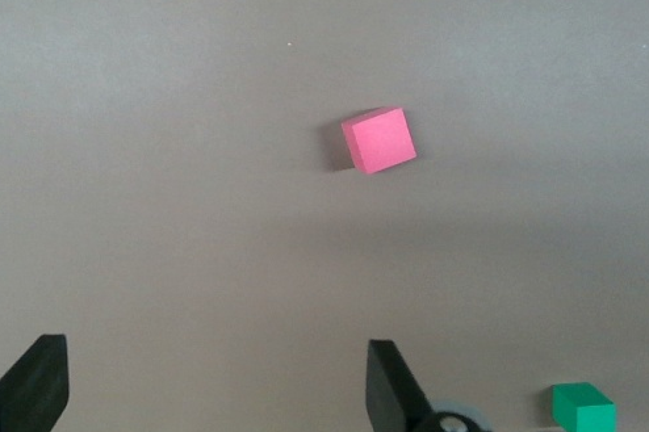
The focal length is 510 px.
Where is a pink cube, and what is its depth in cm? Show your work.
Position in the image: (379, 138)
Endpoints: (349, 149), (408, 130)
Apparent size = sqrt((408 - 349)**2 + (149 - 130)**2) = 62 px
Physical size ~ 6.8 cm
Distance from the camera = focal length * physical size / apparent size = 510 * 6.8 / 62 = 55.9 cm
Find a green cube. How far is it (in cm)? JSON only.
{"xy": [582, 410], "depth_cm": 63.2}
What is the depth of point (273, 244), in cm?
64.5
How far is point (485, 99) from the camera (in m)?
0.623
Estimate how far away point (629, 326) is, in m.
0.670
